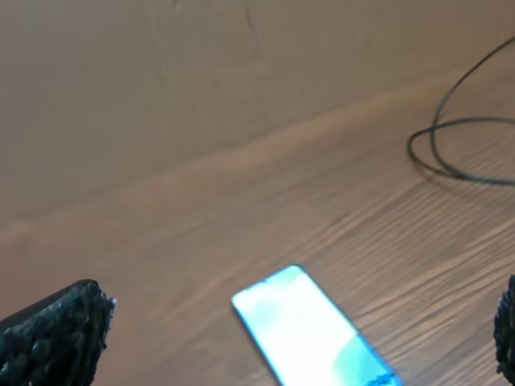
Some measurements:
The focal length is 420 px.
Query: What's the horizontal offset of the phone from the tool tip in this view?
Result: right 0.2 inches
Query: How far is the phone beyond where the jaws currently end, along the gripper axis?
(a) 10.8 inches
(b) 4.1 inches
(c) 2.5 inches
(d) 6.6 inches
Result: d
Query: What's the image-vertical offset of the phone from the gripper's line in the wrist camera?
(a) up 8.7 inches
(b) down 8.7 inches
Result: b
